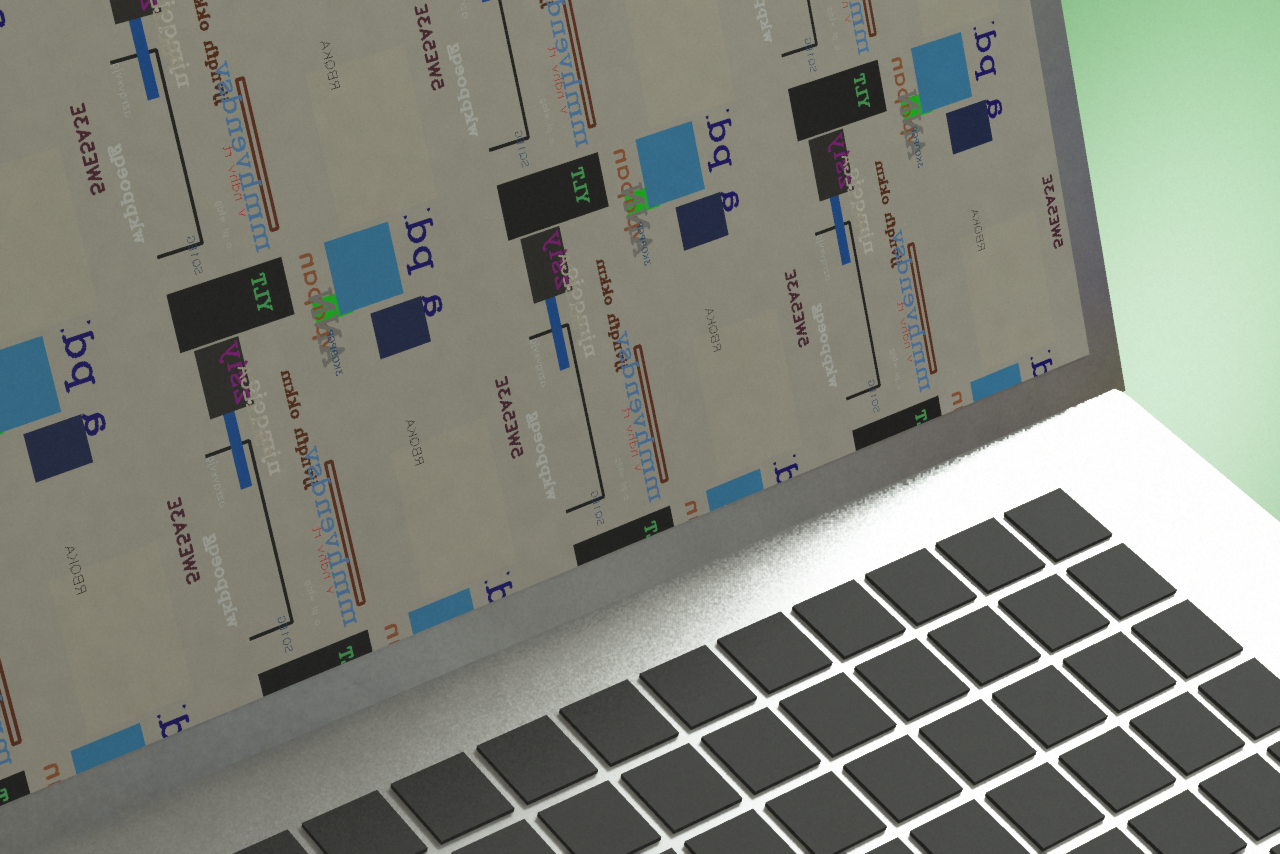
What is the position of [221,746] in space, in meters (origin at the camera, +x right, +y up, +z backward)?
(-0.075, -0.057, -0.589)

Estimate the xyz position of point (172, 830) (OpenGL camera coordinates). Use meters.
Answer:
(-0.082, -0.071, -0.577)

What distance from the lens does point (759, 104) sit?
646mm

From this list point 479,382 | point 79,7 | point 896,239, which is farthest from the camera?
point 896,239

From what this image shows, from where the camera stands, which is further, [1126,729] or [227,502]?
[1126,729]

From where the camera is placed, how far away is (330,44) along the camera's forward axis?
58.8 centimetres

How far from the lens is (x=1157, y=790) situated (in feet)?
2.031

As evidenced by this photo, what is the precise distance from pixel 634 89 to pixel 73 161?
11.9 centimetres

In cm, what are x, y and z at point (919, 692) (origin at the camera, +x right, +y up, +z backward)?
(5.3, -5.1, -62.9)

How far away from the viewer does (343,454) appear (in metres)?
0.598

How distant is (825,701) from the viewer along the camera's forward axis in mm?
624

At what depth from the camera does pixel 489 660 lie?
620 mm

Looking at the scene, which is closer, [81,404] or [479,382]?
[81,404]

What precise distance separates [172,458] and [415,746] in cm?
7.1

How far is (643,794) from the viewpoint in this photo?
0.598 m

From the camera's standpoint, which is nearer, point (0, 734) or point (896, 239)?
point (0, 734)

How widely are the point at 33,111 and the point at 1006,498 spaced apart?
0.744 feet

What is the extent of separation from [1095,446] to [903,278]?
59 mm

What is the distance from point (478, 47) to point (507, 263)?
0.041 m

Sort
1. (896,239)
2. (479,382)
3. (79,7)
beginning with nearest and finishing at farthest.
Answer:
(79,7), (479,382), (896,239)

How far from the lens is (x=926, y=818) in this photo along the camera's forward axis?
23.83 inches

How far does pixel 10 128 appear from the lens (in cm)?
55.3

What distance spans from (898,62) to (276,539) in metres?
0.168
